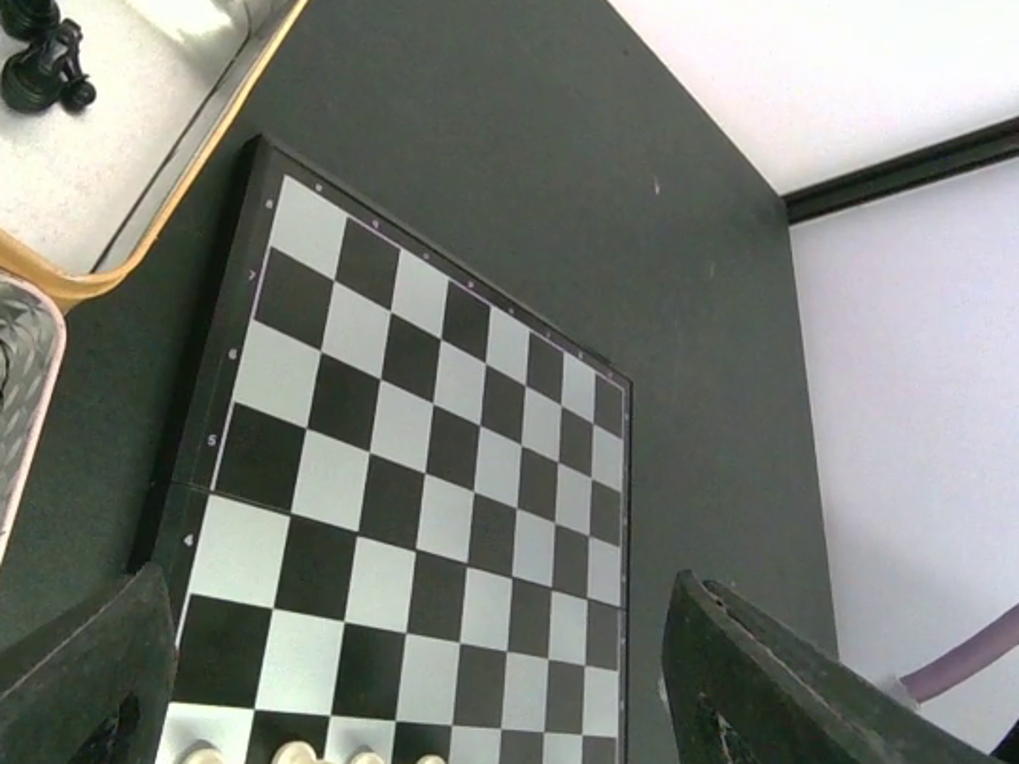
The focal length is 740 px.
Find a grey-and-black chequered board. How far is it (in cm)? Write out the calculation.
Position in the image: (403, 575)
Edges: (386, 759), (395, 226)
Apparent size = √((395 - 386)² + (759 - 226)²) = 533 px
Physical size ≈ 21.6 cm
Distance from the camera = focal length · physical size / apparent size = 740 · 21.6 / 533 = 30.0 cm
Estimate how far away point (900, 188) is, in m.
0.795
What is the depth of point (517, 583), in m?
0.342
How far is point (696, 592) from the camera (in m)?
0.086
